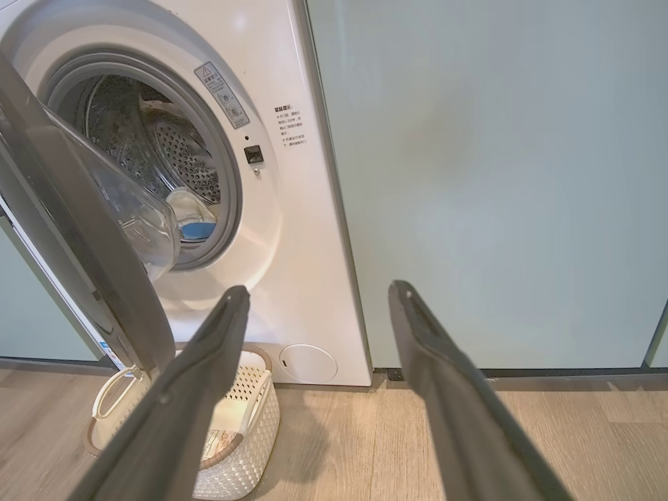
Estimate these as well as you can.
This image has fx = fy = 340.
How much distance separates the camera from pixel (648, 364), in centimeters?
50.7 cm.

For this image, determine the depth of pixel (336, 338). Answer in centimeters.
57.0 cm.

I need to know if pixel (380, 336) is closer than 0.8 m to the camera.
Yes.

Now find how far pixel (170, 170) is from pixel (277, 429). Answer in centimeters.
61.6 cm.

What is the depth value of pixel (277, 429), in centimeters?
59.1 cm.

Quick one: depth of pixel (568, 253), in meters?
0.428 m.

